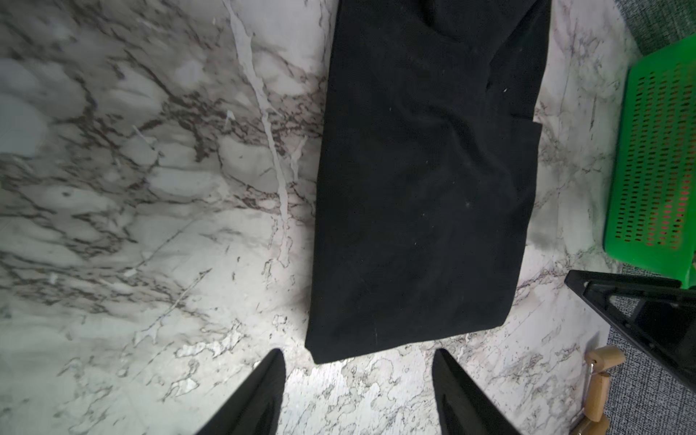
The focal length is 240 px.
The alignment correction needed for the black cloth @ column 426, row 182 in the gripper's own frame is 5.4 centimetres right and 3.0 centimetres up.
Only counting the approach direction, the black cloth @ column 426, row 182 is forward of the fingertip plane by 11.5 centimetres.
